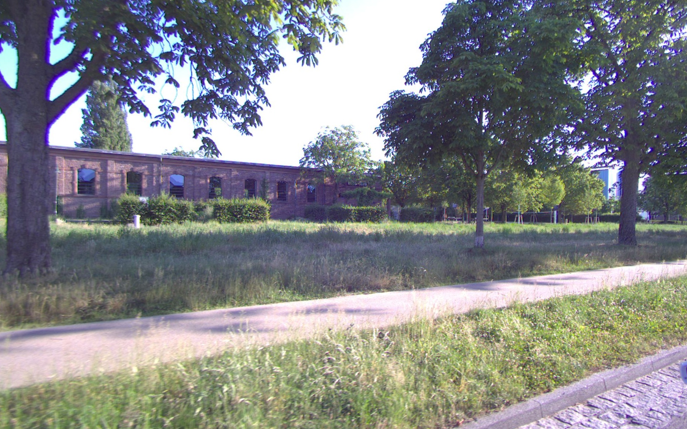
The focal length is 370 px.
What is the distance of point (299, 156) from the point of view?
1829 inches

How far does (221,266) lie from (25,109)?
376cm

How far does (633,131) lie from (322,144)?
34.0 meters

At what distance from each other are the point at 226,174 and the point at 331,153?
43.7 feet

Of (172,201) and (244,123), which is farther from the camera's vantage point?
(172,201)

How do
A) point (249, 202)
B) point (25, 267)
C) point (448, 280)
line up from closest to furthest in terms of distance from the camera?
point (25, 267) → point (448, 280) → point (249, 202)

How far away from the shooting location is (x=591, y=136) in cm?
1609

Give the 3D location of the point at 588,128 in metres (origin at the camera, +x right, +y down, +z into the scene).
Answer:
(10.58, -3.56, 16.10)

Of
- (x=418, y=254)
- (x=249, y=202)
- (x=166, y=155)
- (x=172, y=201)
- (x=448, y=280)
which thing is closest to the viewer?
(x=448, y=280)

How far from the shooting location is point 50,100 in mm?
6021

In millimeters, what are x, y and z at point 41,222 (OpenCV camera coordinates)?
(-4986, 133, 6047)

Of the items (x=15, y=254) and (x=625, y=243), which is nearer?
(x=15, y=254)

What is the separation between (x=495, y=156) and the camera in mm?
11178

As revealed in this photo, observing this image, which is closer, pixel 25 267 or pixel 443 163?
pixel 25 267

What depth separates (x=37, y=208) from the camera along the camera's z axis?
5839mm

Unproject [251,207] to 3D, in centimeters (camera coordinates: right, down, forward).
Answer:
(-785, -54, 3138)

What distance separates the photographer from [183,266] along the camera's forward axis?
6.21 meters

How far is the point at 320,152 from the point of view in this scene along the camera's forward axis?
47845 mm

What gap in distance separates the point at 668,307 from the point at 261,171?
145 feet

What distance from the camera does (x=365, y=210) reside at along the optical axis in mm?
37460

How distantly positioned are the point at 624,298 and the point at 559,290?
1.10 metres

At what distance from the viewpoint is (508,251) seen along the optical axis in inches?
400

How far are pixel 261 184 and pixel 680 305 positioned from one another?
44012mm
